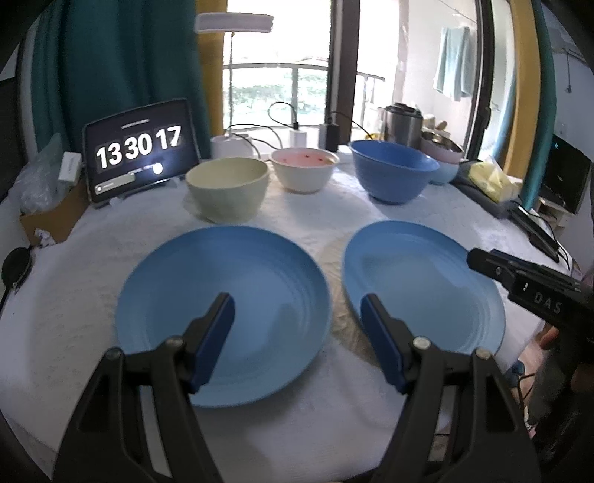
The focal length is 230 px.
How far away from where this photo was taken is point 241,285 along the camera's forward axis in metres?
0.213

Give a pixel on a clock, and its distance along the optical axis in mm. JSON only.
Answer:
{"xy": [139, 152], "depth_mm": 347}

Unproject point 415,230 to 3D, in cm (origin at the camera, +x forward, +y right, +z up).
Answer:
(25.7, 15.1, 1.2)

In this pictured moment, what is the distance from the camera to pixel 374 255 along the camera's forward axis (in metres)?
0.240

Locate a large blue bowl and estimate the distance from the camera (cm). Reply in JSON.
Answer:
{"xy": [394, 171], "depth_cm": 29.7}

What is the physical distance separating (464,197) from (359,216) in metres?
0.307

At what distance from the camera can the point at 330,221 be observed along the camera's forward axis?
0.320 meters

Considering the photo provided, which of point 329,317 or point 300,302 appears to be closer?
point 329,317

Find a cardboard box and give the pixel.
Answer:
(48, 219)

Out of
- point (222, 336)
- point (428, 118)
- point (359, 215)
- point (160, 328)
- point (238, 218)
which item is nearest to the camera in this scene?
point (222, 336)

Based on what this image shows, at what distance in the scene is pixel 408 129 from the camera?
0.387 metres

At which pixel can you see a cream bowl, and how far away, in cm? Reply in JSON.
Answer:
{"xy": [227, 191], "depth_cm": 25.0}

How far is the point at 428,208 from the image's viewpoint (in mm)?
364

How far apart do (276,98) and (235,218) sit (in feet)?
6.384

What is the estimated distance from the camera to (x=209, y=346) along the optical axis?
7.8 cm

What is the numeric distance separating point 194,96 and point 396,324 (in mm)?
516

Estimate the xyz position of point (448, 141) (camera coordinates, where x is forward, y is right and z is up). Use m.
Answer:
(0.426, 0.374, 0.241)

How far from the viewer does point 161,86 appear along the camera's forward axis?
0.337 m

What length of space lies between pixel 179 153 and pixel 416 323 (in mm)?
480

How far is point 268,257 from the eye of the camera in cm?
23.8

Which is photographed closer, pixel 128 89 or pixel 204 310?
pixel 204 310
